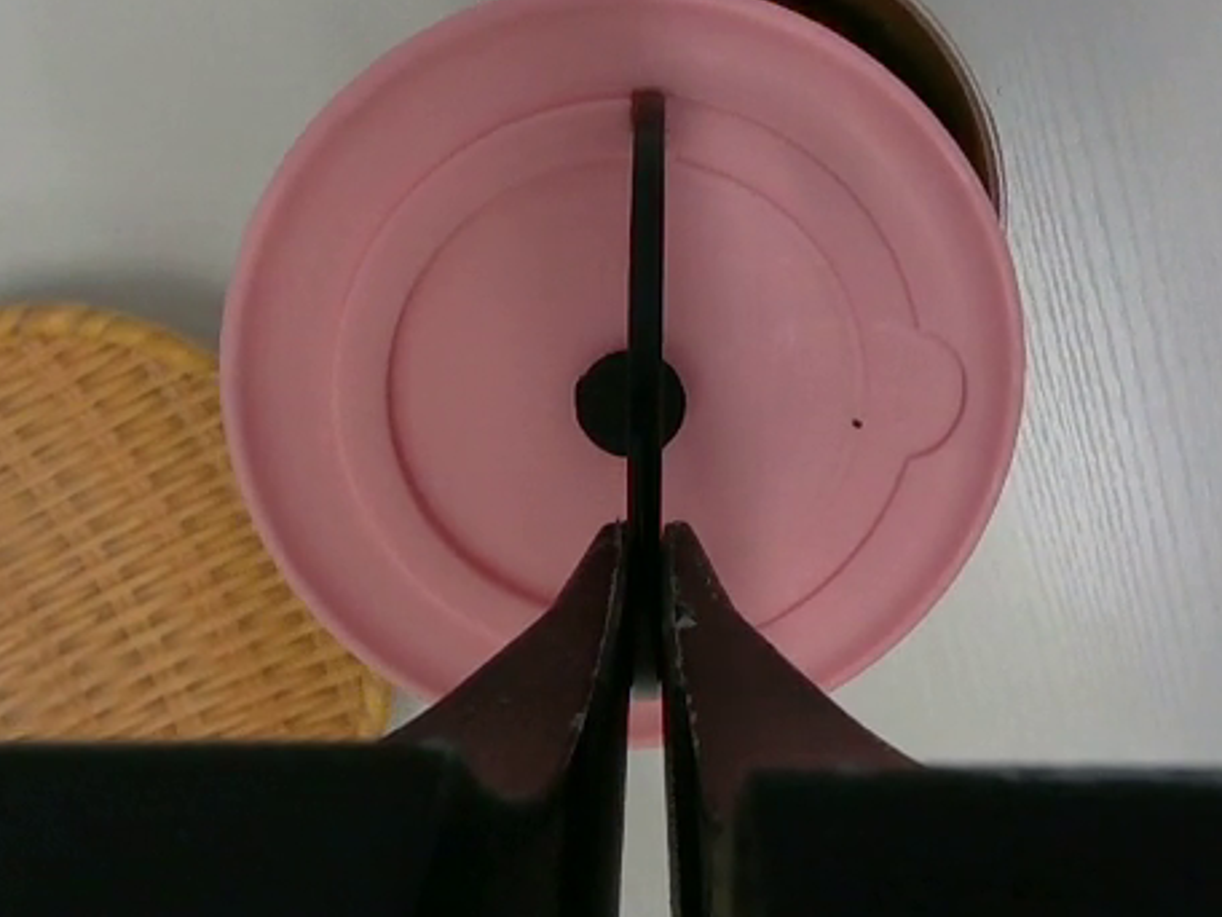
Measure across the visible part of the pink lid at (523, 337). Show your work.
Physical size ≈ 11.9 cm
Edges: (224, 345), (1020, 324)
Size in pixels = √((1020 - 224)² + (345 - 324)²) = 796 px
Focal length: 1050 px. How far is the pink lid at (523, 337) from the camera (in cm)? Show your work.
Distance = focal length · physical size / size in pixels = 1050 · 11.9 / 796 = 15.7 cm
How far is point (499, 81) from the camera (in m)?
0.146
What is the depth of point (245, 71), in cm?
26.8
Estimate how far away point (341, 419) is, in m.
0.164
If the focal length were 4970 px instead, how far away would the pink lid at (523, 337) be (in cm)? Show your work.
Distance = focal length · physical size / size in pixels = 4970 · 11.9 / 796 = 74.3 cm
